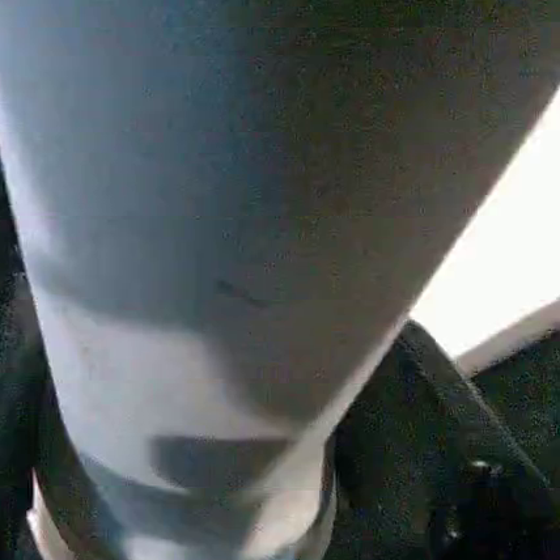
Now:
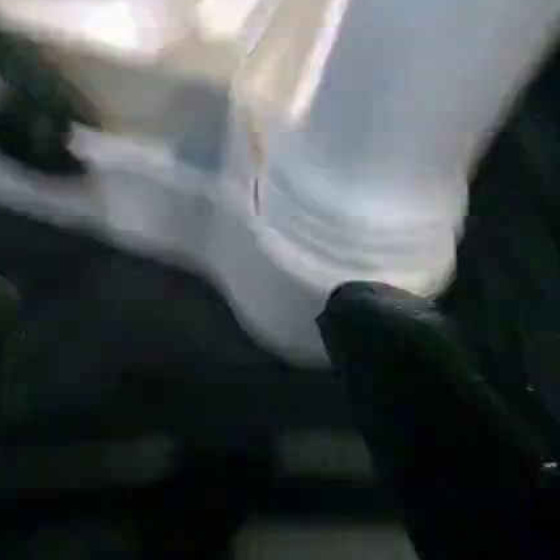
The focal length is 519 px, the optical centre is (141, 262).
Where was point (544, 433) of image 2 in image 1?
on the gripper
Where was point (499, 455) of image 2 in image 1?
on the gripper
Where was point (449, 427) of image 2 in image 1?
on the gripper
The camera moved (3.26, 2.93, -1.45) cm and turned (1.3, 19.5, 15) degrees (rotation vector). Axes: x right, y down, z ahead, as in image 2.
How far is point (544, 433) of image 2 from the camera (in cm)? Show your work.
Match in image 1: it moves with the camera, so can't triangulate
Depth ≈ 6.7 cm
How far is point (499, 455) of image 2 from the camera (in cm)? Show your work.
Match in image 1: it moves with the camera, so can't triangulate
Depth ≈ 7.0 cm
